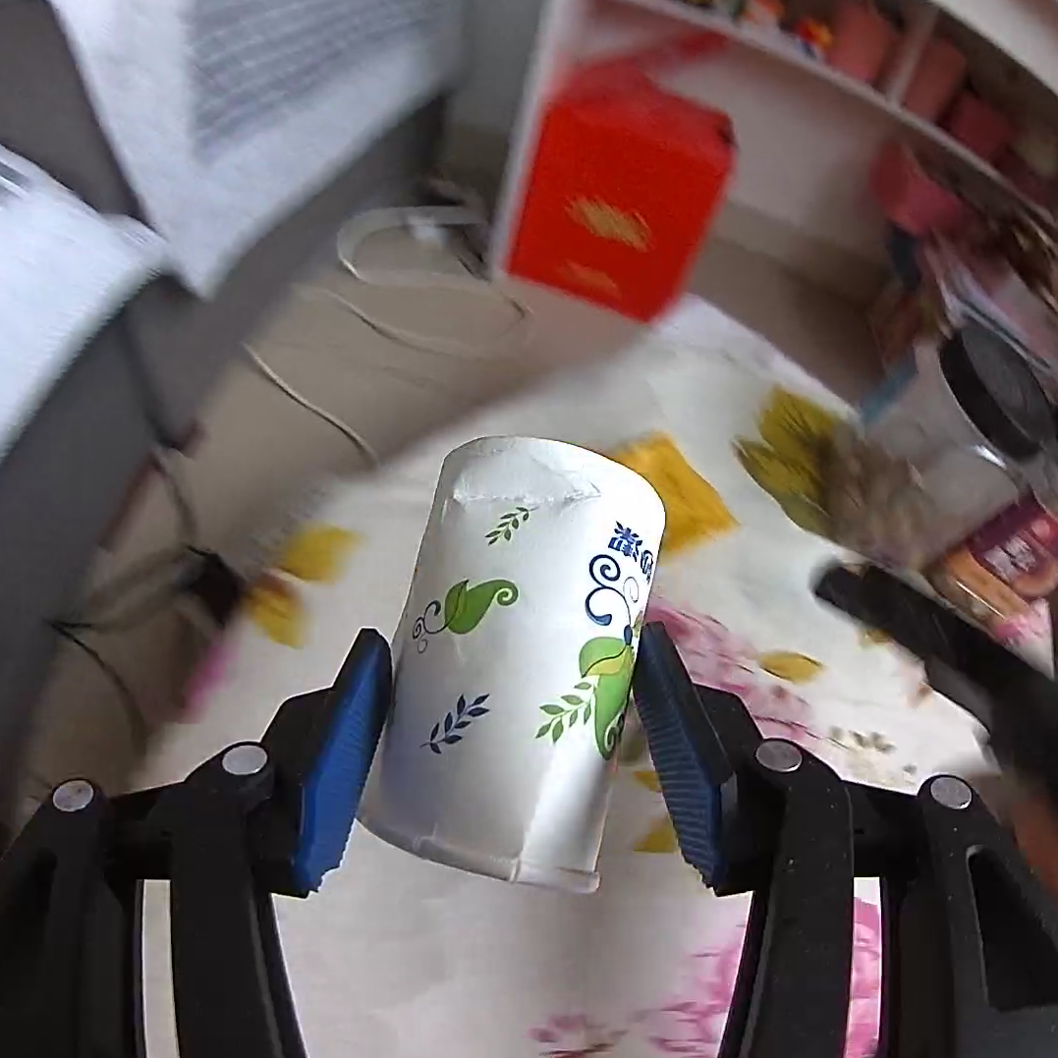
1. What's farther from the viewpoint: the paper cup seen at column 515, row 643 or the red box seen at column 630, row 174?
the red box
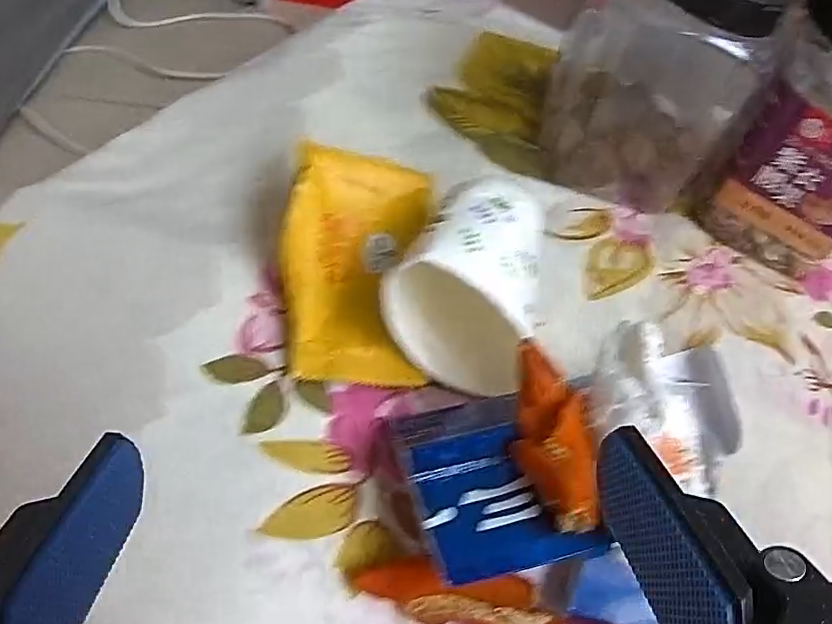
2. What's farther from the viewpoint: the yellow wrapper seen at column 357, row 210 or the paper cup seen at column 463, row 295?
the yellow wrapper
